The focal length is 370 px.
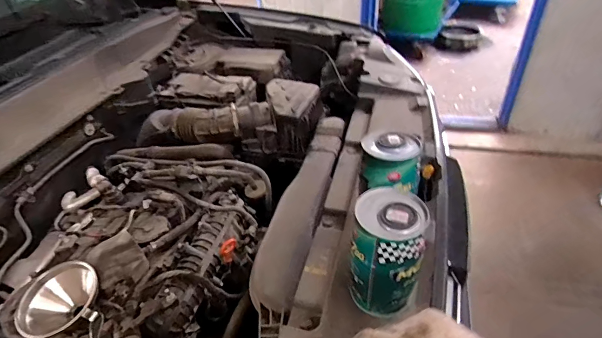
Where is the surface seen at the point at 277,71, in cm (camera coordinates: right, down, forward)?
(-8.1, -33.6, 128.2)

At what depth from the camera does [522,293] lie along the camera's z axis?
1.473 m

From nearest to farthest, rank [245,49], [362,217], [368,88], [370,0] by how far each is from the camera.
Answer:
[362,217] → [368,88] → [245,49] → [370,0]

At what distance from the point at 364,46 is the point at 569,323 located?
51.08 inches

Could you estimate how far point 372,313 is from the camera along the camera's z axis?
0.548m

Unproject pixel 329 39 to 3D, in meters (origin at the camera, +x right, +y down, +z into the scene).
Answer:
(0.099, -0.454, 1.307)

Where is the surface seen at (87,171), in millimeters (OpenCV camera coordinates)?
(-575, 8, 1008)

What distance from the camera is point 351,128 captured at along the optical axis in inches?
38.98

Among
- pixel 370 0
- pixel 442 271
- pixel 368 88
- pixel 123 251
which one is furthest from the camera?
pixel 370 0

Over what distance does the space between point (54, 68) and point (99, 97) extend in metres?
0.119

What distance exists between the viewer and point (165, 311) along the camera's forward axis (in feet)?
2.058

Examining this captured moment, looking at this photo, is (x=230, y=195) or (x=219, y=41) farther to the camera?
(x=219, y=41)

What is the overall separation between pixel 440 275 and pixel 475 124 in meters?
2.078

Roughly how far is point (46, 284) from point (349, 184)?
56.8 centimetres

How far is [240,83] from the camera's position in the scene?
115.1cm

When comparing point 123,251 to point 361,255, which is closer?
point 361,255

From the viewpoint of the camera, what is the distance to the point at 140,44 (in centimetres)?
114.4

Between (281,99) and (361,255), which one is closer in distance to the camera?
(361,255)

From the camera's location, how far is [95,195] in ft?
2.875

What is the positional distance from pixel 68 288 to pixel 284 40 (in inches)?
42.22

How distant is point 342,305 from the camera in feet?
1.861

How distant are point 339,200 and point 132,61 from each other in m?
0.789

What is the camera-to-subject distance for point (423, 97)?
1.019 m
